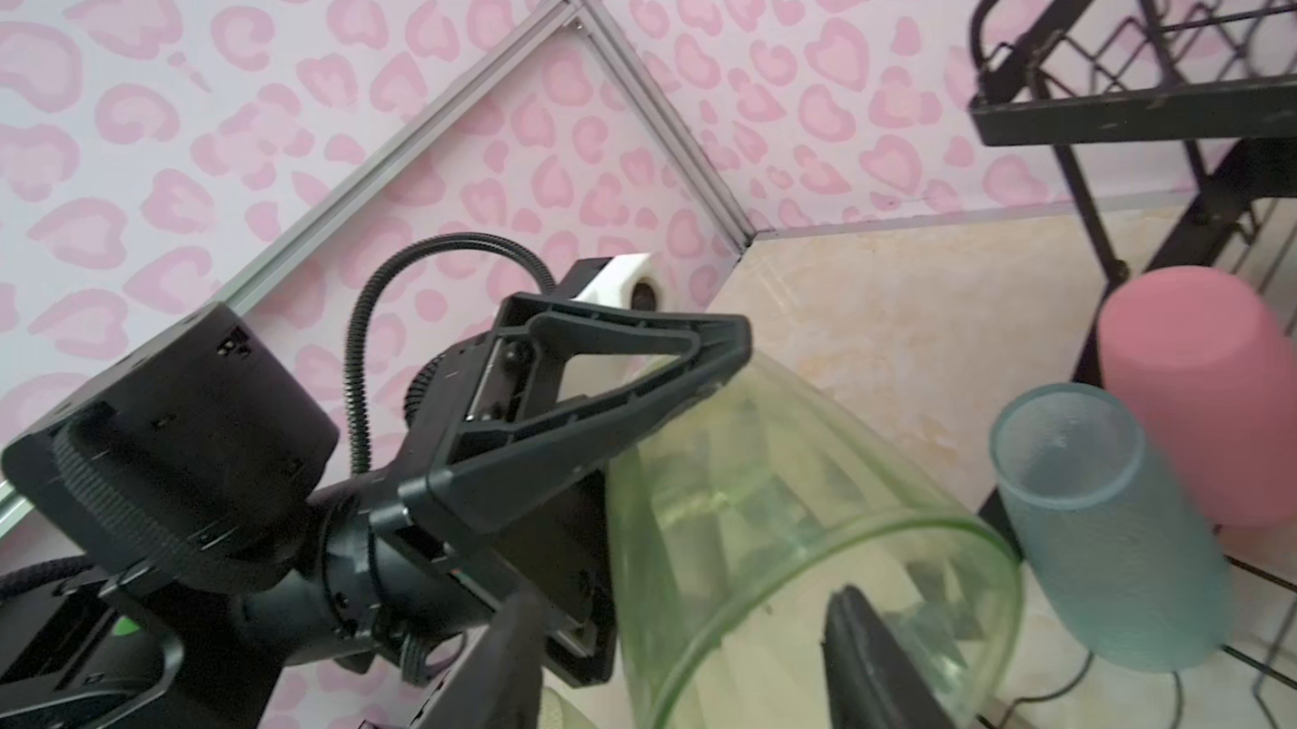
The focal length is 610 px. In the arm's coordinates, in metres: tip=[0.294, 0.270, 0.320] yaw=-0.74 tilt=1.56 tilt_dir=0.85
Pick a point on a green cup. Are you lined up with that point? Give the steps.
Green cup: at (787, 515)
Going straight down, the gripper lands at: (710, 663)
Gap right in the picture ~ 0.018 m
Gap up in the picture ~ 0.019 m
Picture right, in the arm's axes = (cos(yaw), sin(yaw)) = (cos(-0.74), sin(-0.74)) = (0.738, -0.674)
Picture up, in the arm's axes = (-sin(yaw), cos(yaw)) = (0.674, 0.738)
Move = gap right * picture right + gap up * picture up = 0.018 * (0.738, -0.674) + 0.019 * (0.674, 0.738) = (0.026, 0.002) m
New position = tip + move = (0.294, 0.270) + (0.026, 0.002) = (0.320, 0.272) m
Length of the move = sqrt(0.026**2 + 0.002**2) = 0.026 m
Lined up (within 0.02 m)? 0.026 >= 0.02, so no
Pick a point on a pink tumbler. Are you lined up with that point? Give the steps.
Pink tumbler: at (1199, 359)
Going straight down, the gripper lands at: (710, 663)
Gap right in the picture ~ 0.143 m
Gap up in the picture ~ 0.150 m
Picture right, in the arm's axes = (cos(yaw), sin(yaw)) = (cos(-0.74), sin(-0.74)) = (0.738, -0.674)
Picture up, in the arm's axes = (-sin(yaw), cos(yaw)) = (0.674, 0.738)
Move = gap right * picture right + gap up * picture up = 0.143 * (0.738, -0.674) + 0.150 * (0.674, 0.738) = (0.207, 0.014) m
New position = tip + move = (0.294, 0.270) + (0.207, 0.014) = (0.501, 0.284) m
Length of the move = sqrt(0.207**2 + 0.014**2) = 0.207 m
Lined up (within 0.02 m)? 0.207 >= 0.02, so no
